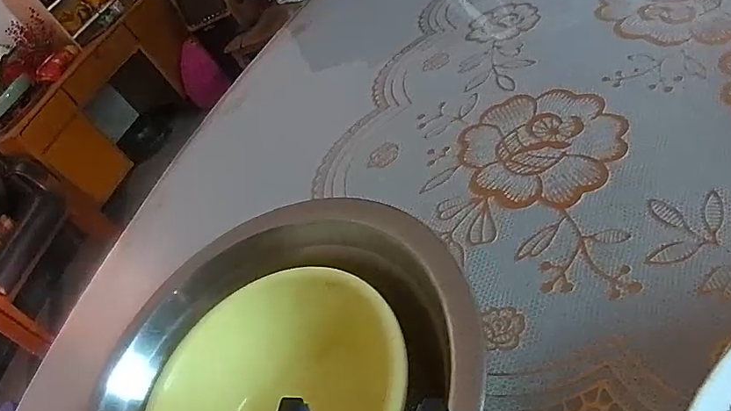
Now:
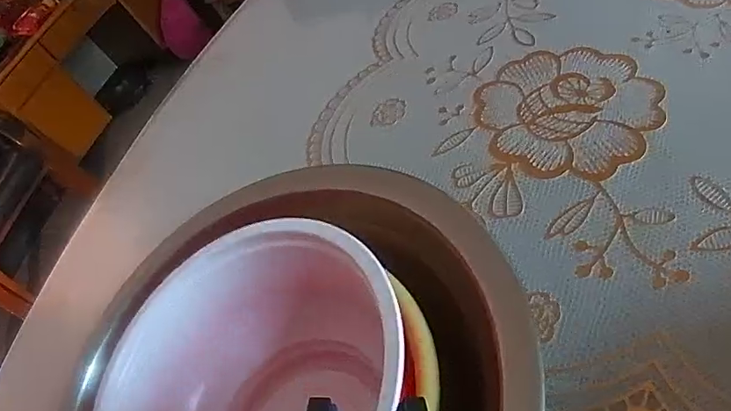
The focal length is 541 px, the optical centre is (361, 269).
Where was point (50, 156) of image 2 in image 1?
[72, 201]
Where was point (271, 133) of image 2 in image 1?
[281, 176]
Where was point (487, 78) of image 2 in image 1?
[471, 122]
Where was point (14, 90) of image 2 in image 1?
[37, 135]
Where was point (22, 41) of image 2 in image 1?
[45, 86]
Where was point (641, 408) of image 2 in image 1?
[595, 404]
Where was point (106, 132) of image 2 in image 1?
[128, 179]
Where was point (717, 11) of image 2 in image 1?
[682, 48]
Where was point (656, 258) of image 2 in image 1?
[612, 273]
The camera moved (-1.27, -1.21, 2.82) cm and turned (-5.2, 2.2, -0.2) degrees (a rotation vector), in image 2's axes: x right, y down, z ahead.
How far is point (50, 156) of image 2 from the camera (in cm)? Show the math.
In image 1: (72, 201)
Lens distortion: too large to triangulate
Estimated depth ≈ 224.6 cm
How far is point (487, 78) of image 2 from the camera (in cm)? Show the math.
In image 1: (471, 122)
Lens distortion: too large to triangulate
Estimated depth ≈ 25.5 cm
